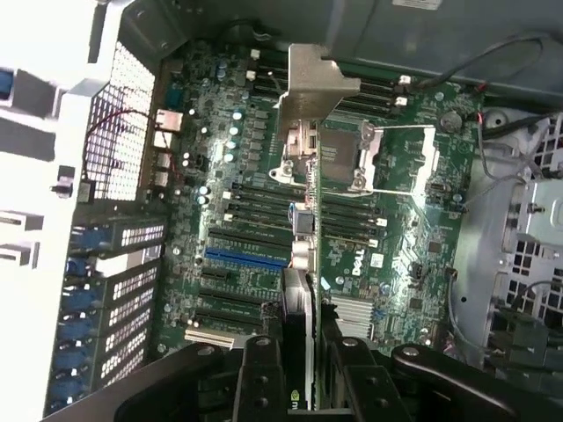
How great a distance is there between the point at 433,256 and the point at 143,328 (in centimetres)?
28.7

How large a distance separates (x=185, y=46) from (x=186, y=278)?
229 mm

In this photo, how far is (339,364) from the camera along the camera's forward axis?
0.098 meters

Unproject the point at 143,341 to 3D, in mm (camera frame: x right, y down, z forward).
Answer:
(-132, 122, 331)

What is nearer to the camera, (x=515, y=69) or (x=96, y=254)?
(x=96, y=254)

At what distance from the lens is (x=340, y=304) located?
0.337m

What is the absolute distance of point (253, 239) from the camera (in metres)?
0.340

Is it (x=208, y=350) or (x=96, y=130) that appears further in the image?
(x=96, y=130)

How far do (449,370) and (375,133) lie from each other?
0.269m

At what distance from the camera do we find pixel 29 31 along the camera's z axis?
14.42 inches

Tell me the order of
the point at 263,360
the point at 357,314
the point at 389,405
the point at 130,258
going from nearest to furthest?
the point at 389,405
the point at 263,360
the point at 130,258
the point at 357,314

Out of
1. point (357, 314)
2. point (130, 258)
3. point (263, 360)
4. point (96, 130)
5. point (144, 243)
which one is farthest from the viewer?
point (357, 314)

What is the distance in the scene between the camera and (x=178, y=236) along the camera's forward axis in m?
0.346

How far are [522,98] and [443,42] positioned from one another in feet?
0.439

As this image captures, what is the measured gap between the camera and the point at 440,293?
0.338 m

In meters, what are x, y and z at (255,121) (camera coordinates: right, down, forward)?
(-0.024, -0.090, 0.333)

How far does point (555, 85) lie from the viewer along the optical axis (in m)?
0.309

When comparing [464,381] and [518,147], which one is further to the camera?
[518,147]

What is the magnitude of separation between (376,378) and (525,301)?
1.021ft

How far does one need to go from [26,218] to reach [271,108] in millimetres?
268

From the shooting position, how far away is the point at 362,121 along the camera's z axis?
0.336 metres

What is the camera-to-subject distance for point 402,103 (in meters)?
0.318

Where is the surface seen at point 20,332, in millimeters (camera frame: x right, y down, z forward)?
(-278, 126, 366)
